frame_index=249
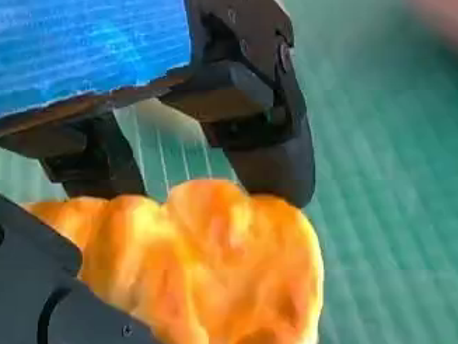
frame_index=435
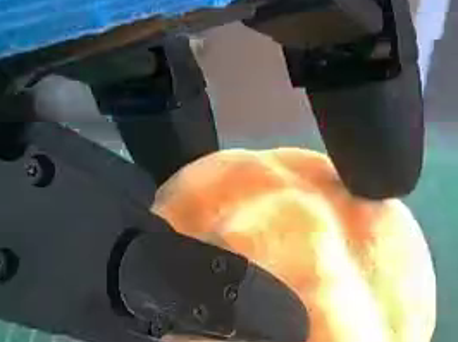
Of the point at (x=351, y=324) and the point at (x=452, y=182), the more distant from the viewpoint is the point at (x=452, y=182).
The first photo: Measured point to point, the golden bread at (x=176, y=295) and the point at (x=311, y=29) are 20.8 centimetres apart.
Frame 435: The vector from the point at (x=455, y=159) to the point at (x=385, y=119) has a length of 25.1 centimetres.
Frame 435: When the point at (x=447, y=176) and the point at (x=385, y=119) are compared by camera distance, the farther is the point at (x=447, y=176).
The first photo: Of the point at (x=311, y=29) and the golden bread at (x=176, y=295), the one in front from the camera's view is the golden bread at (x=176, y=295).
